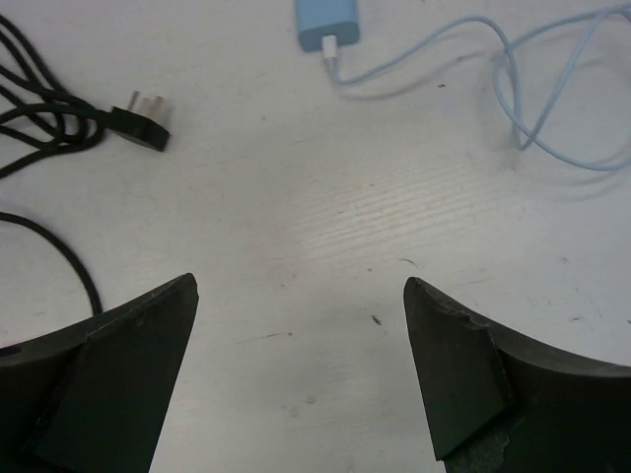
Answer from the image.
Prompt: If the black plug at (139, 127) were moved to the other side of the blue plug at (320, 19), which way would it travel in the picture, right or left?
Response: right

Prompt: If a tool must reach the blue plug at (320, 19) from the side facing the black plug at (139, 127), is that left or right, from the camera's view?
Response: left

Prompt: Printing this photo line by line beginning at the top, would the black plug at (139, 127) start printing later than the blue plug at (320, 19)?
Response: yes

